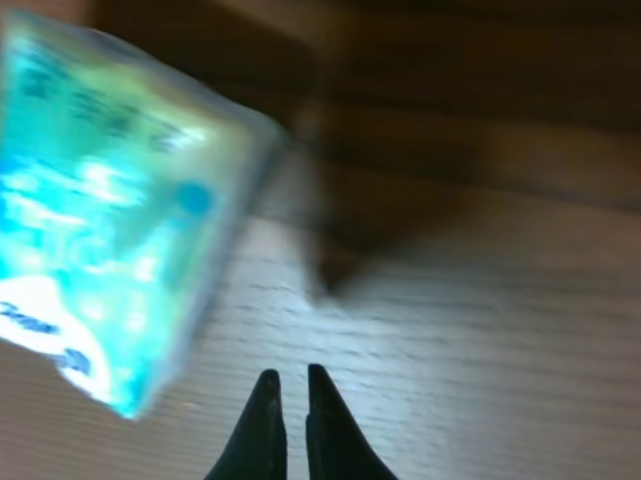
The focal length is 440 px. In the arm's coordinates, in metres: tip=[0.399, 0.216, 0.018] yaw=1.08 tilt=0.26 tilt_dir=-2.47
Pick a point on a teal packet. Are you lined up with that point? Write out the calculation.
Teal packet: pixel (130, 156)
Where the gripper would land: (305, 342)
Error right in the picture ≈ -0.026 m
Error up in the picture ≈ 0.053 m
Picture right, in the arm's axes = (cos(yaw), sin(yaw)) = (cos(1.08), sin(1.08)) = (0.471, 0.882)
Picture up, in the arm's axes = (-sin(yaw), cos(yaw)) = (-0.882, 0.471)
Move = error right × picture right + error up × picture up = -0.026 × (0.471, 0.882) + 0.053 × (-0.882, 0.471) = (-0.059, 0.002) m
Goal = tip + move = (0.399, 0.216) + (-0.059, 0.002) = (0.340, 0.218) m
Length of the move = √((-0.059)² + 0.002²) = 0.059 m
Lined up (within 0.02 m)? 0.059 ≥ 0.02, so no
